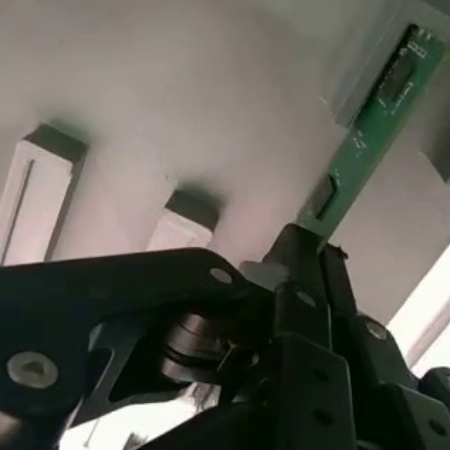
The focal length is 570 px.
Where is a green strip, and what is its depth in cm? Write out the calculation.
Location: (405, 67)
Edges: (315, 232), (430, 34)
Span in the image = sqrt((430 - 315)^2 + (232 - 34)^2) = 229 px
Actual span: about 6.1 cm
Depth = focal length * actual span / span in the image = 570 * 6.1 / 229 = 15.2 cm
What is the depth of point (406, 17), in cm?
13.5
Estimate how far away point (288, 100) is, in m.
0.17
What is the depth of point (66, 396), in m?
0.07
